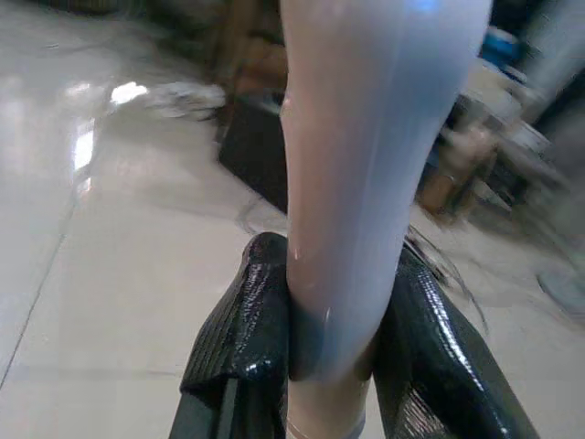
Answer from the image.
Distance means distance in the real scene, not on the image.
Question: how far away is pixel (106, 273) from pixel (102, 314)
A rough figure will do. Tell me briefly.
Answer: About 106 millimetres apart.

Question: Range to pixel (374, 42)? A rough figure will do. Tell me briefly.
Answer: Estimated at 65 millimetres.

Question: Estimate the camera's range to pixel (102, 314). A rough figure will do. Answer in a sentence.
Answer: I'd say 782 millimetres.

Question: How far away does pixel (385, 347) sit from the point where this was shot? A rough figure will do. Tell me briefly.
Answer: Approximately 67 millimetres.

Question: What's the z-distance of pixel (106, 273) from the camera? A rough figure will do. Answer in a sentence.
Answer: Pixel (106, 273) sits about 849 millimetres away.

